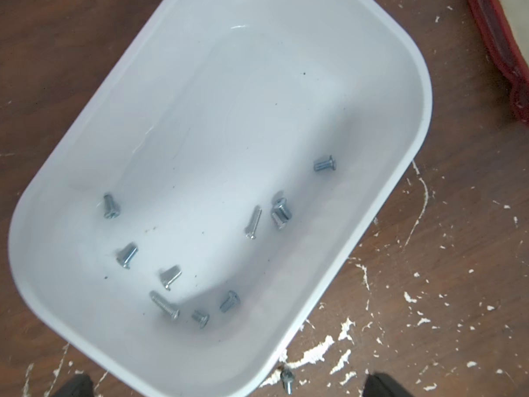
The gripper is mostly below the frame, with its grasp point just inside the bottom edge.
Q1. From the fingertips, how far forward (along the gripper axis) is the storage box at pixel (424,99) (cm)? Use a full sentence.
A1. The approach-axis offset between the TCP and the storage box is 12.0 centimeters.

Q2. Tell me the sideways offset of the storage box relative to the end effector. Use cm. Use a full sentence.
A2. For the fingers to line up with the storage box, the hand should shift 11.5 centimeters right.

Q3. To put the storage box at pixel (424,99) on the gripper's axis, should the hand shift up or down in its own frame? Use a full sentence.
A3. For pointing at the storage box at pixel (424,99), the required vertical shift in the gripper's frame is up.

